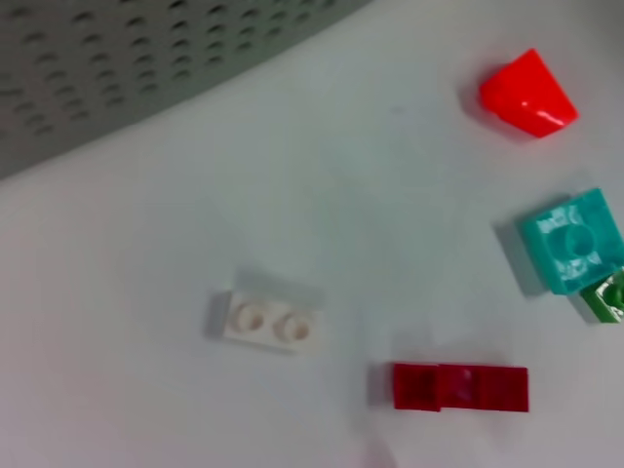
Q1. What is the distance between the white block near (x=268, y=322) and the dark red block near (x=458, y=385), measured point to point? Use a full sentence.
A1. The distance separating the white block near (x=268, y=322) and the dark red block near (x=458, y=385) is roughly 0.074 metres.

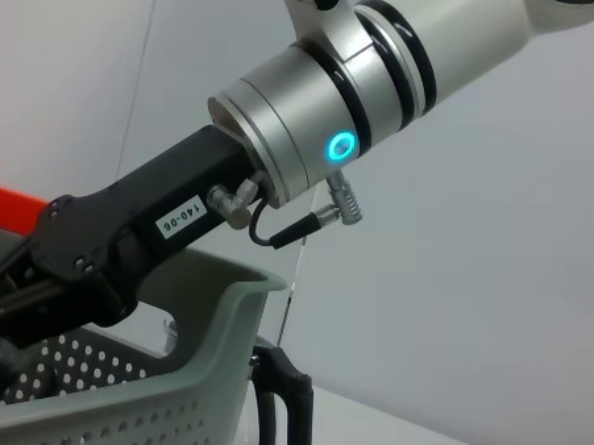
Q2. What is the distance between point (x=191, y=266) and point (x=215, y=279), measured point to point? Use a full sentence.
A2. The distance separating point (x=191, y=266) and point (x=215, y=279) is roughly 0.017 metres.

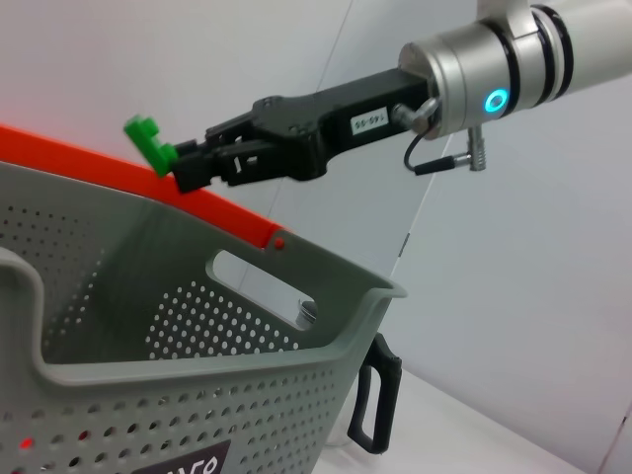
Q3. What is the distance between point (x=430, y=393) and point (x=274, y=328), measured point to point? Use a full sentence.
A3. The distance separating point (x=430, y=393) and point (x=274, y=328) is roughly 0.506 metres.

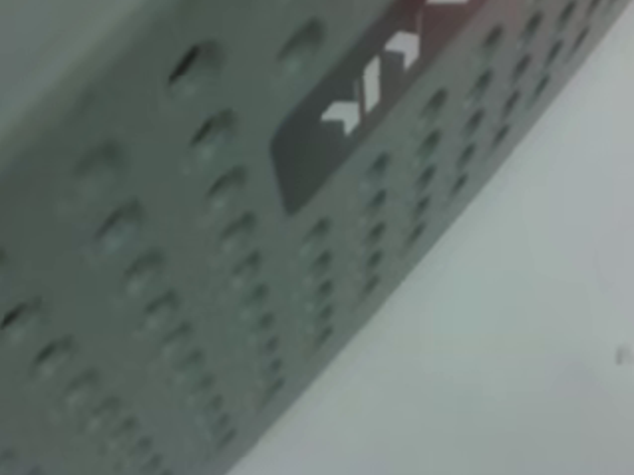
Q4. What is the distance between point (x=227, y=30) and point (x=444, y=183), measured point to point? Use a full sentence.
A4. The distance separating point (x=227, y=30) and point (x=444, y=183) is roughly 0.091 metres.

